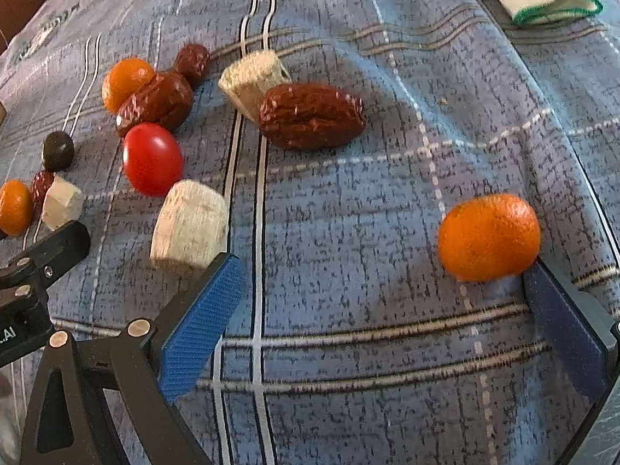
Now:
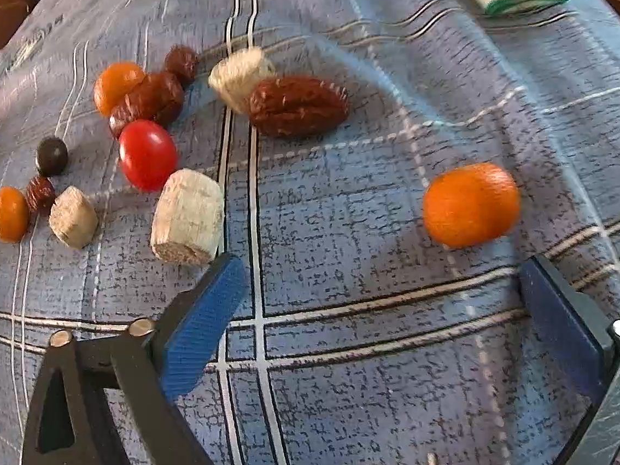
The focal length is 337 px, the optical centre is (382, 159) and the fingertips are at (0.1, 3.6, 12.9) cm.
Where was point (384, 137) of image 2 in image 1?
[401, 154]
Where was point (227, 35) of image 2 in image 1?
[241, 34]
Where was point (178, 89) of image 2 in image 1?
[187, 91]
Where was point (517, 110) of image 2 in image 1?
[542, 134]
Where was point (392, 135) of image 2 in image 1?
[410, 153]
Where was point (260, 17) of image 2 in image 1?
[277, 16]
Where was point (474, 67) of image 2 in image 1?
[499, 82]
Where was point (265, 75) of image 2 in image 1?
[278, 81]
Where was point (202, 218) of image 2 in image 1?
[203, 234]
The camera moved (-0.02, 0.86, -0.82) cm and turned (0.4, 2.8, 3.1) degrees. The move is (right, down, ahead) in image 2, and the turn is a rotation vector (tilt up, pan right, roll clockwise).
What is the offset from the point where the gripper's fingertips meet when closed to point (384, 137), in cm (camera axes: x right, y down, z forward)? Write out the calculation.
In image 1: (401, 154)
Lens distortion: small
Corrected for the turn = (401, 154) rotated by (-0.4, -2.8, -3.1) degrees = (384, 156)
Shift in y = 156 - 137 = 19 px
Pixels from centre = 156 - 159 = -3 px
Depth = (focal length * move down - pixels from centre * move ahead) / shift = (337 * 0.86 - (-3) * (-0.82)) / 19 = (289.82 - 2.46) / 19 = 287.36 / 19 = 15.1 cm
Right of the camera = (x - centre x) * depth / focal length = (384 - 382) * 15.1 / 337 = 0.1 cm
Down from the camera = (y - centre y) * depth / focal length = (137 - 159) * 15.1 / 337 = -1.0 cm
From the fingertips = (right, down, depth) - fingertips = (0.1, -1.0, 15.1) - (0.1, 3.6, 12.9) = (0.0, -4.6, 2.2) cm
Is that point where the fingertips would close? no
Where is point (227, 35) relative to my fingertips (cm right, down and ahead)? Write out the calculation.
In image 1: (241, 34)
Lens distortion: too large to triangulate
Estimated depth ≈ 18.2 cm
Right of the camera ≈ -9.6 cm
Down from the camera ≈ -7.7 cm
From the fingertips = (right, down, depth) - fingertips = (-9.6, -7.7, 18.2) - (0.1, 3.6, 12.9) = (-9.7, -11.3, 5.3) cm
Is that point where the fingertips would close? no
